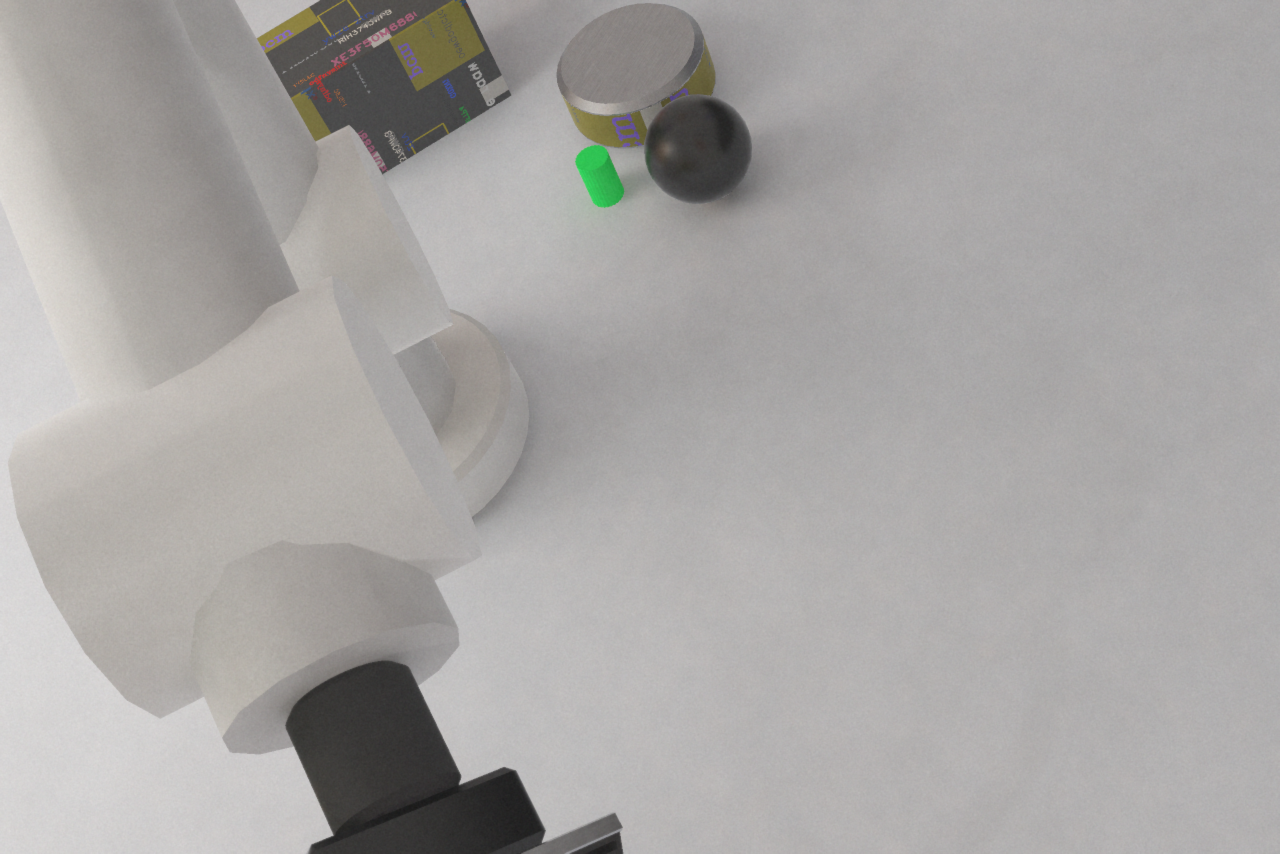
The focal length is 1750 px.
### What's the camera depth reading for the cap seen at <599, 176> in cm? Just the number.
93.0

### Find the depth of the can seen at <632, 71>. (Unit: cm) Just the number.
95.3

### Camera distance of the box seen at <386, 71> in cm? Just the number.
97.0

### Estimate depth: the ball seen at <698, 149>. (Unit: cm) Just the number.
88.6

### From this vantage point, how far off is the spot at pixel <395, 651> in cm? Just the number.
51.5

### What's the depth of the spot at pixel <306, 377> in this frame in cm? Just the number.
50.1

